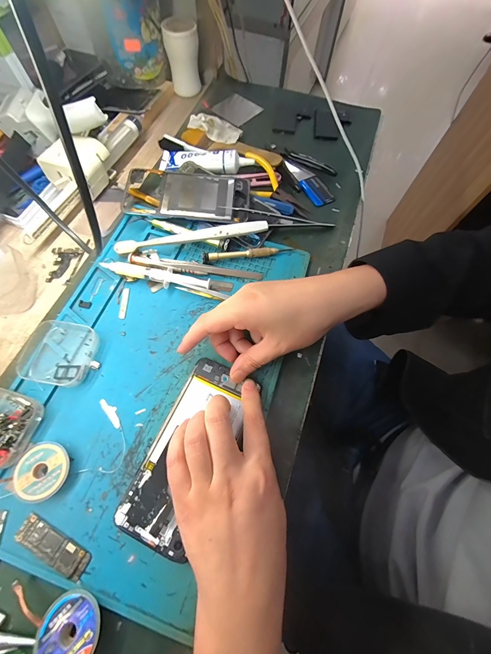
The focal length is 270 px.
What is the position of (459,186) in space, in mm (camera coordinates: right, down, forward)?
(609, -400, 768)

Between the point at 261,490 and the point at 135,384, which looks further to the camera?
the point at 135,384

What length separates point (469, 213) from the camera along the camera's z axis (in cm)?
66.4

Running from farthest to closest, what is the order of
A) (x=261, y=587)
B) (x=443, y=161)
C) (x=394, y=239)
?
(x=394, y=239)
(x=443, y=161)
(x=261, y=587)

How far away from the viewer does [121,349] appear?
28.8cm

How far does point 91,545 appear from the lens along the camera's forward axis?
0.22 meters

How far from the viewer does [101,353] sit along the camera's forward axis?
0.28 metres

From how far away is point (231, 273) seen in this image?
325mm

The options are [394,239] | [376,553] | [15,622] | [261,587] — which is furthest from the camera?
[394,239]

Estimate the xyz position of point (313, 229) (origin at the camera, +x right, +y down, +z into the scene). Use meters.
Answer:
(0.089, -0.128, 0.355)

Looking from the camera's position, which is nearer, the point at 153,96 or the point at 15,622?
the point at 15,622

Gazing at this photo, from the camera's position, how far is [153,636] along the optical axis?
0.20 meters

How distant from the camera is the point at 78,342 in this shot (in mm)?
285

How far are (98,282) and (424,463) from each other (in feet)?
1.41

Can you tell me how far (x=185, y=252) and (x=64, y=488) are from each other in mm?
271

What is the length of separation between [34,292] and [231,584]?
1.126 feet

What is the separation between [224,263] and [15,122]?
31.7 centimetres

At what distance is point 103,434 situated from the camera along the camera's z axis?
25.4 cm

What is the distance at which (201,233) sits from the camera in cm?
32.9

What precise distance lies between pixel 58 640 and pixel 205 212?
0.41m

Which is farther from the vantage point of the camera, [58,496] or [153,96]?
[153,96]

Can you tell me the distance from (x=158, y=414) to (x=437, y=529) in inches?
11.69

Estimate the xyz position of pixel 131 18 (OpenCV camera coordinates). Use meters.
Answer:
(-0.157, -0.427, 0.373)
